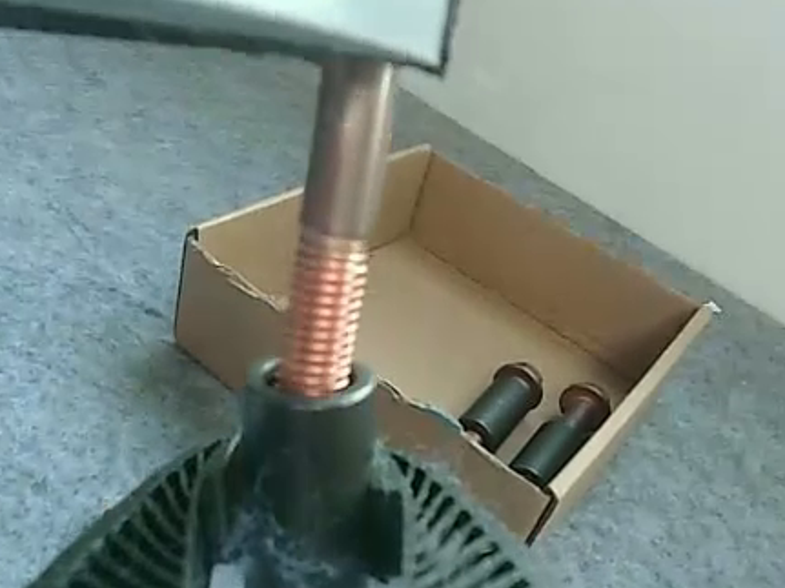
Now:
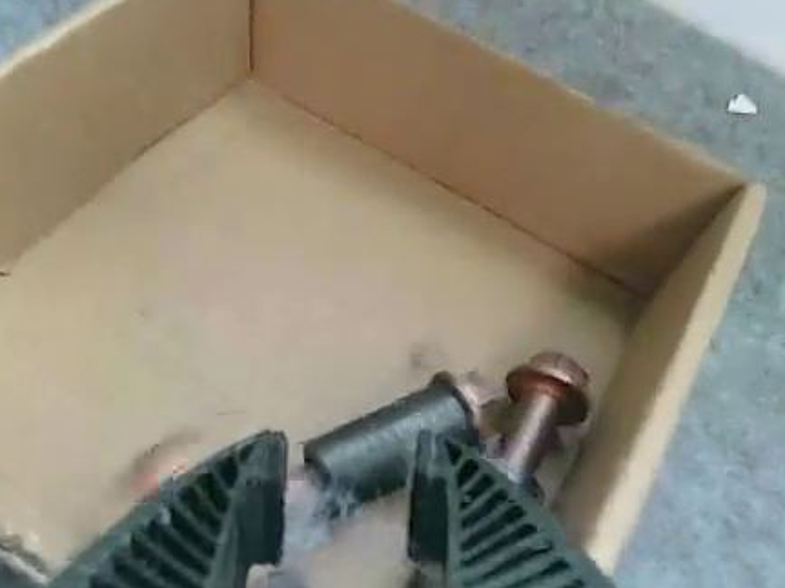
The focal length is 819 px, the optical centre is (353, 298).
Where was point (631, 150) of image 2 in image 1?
[637, 284]
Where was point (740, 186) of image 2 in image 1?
[695, 310]
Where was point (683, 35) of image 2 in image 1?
[674, 265]
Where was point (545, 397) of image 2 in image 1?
[582, 402]
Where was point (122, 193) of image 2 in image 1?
hidden
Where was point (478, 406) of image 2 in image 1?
[544, 397]
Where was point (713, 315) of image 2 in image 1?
[678, 349]
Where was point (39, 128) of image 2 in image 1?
hidden
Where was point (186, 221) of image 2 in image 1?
[371, 296]
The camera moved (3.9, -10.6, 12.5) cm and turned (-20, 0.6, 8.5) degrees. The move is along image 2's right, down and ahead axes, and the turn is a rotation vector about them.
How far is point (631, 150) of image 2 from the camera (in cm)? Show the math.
Same point in image 1: (637, 284)
Lens distortion: small
Corrected for the turn = (637, 284) rotated by (20, -0.6, -8.5) degrees = (622, -61)
Parallax in y = -61 − 150 = -211 px
Pixels from centre = -61 − 298 = -359 px
Depth = (focal length × move down − pixels from centre × move ahead) / parallax = (819 × (-10.6) − (-359) × 12.5) / (-211) = (-8681.4 − (-4487.5)) / (-211) = -4193.9 / (-211) = 19.9 cm
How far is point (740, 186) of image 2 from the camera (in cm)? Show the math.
Same point in image 1: (695, 310)
Lens distortion: small
Corrected for the turn = (695, 310) rotated by (20, -0.6, -8.5) degrees = (684, -40)
Parallax in y = -40 − 186 = -226 px
Pixels from centre = -40 − 298 = -338 px
Depth = (focal length × move down − pixels from centre × move ahead) / parallax = (819 × (-10.6) − (-338) × 12.5) / (-226) = (-8681.4 − (-4225)) / (-226) = -4456.4 / (-226) = 19.7 cm
